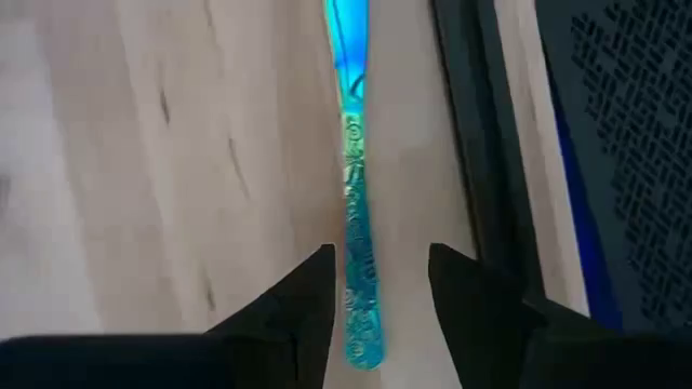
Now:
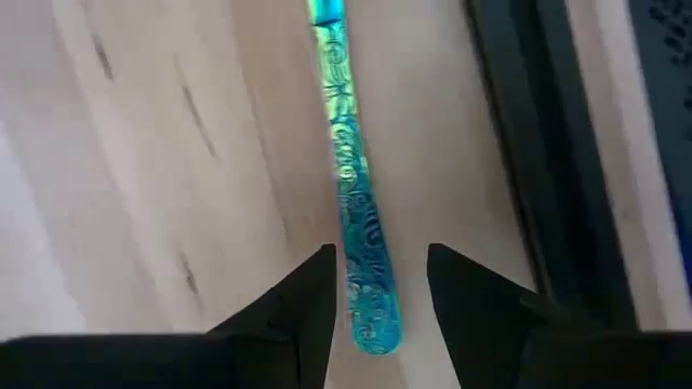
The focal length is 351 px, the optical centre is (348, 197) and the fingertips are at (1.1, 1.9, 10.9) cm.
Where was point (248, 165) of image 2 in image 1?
[272, 202]
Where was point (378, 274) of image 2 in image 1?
[370, 302]
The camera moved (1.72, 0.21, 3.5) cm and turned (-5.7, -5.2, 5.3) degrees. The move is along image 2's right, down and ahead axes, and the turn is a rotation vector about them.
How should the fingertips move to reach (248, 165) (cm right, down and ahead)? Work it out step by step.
Match in image 1: (272, 202)
Lens distortion: small
With the camera's turn undone = (272, 202) rotated by (5.7, 5.2, -5.3) degrees = (304, 173)
Parallax in x = 304 − 248 = 56 px
Pixels from centre = 304 − 348 = -44 px
Depth = (focal length × move right − pixels from centre × move ahead) / parallax = (351 × 1.72 − (-44) × 3.5) / 56 = (603.72 − (-154)) / 56 = 757.72 / 56 = 13.5 cm
Right of the camera = (x − centre x) × depth / focal length = (248 − 348) × 13.5 / 351 = -3.8 cm
Down from the camera = (y − centre y) × depth / focal length = (165 − 197) × 13.5 / 351 = -1.2 cm
Offset = (right, down, depth) − fingertips = (-3.8, -1.2, 13.5) − (1.1, 1.9, 10.9) = (-4.9, -3.1, 2.6) cm
Between the fingers? no
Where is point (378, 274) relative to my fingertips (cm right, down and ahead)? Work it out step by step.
Match in image 1: (370, 302)
Lens distortion: small
With the camera's turn undone = (370, 302) rotated by (5.7, 5.2, -5.3) degrees = (409, 262)
Parallax in x = 409 − 378 = 31 px
Pixels from centre = 409 − 348 = 61 px
Depth = (focal length × move right − pixels from centre × move ahead) / parallax = (351 × 1.72 − 61 × 3.5) / 31 = (603.72 − 213.5) / 31 = 390.22 / 31 = 12.6 cm
Right of the camera = (x − centre x) × depth / focal length = (378 − 348) × 12.6 / 351 = 1.1 cm
Down from the camera = (y − centre y) × depth / focal length = (274 − 197) × 12.6 / 351 = 2.8 cm
Offset = (right, down, depth) − fingertips = (1.1, 2.8, 12.6) − (1.1, 1.9, 10.9) = (0.0, 0.9, 1.7) cm
Between the fingers? maybe
